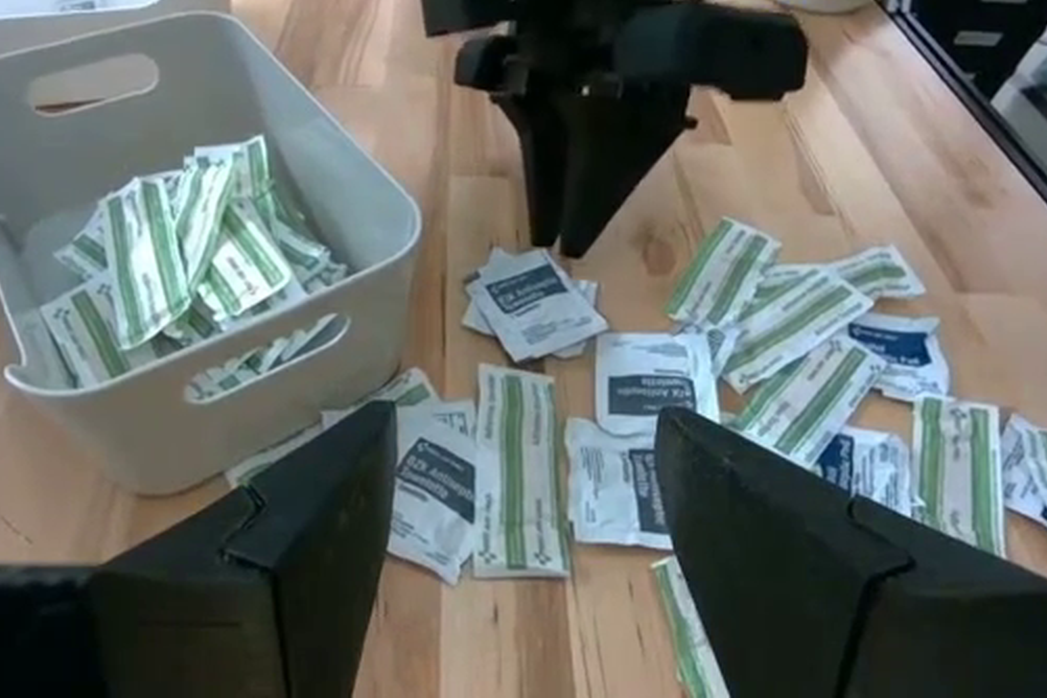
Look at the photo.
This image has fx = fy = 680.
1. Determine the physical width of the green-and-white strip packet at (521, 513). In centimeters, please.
3.1 cm
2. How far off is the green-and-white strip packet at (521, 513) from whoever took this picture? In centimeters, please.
25.2 cm
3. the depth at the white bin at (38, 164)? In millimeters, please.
319 mm
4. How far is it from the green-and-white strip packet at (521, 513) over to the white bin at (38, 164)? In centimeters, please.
27.7 cm
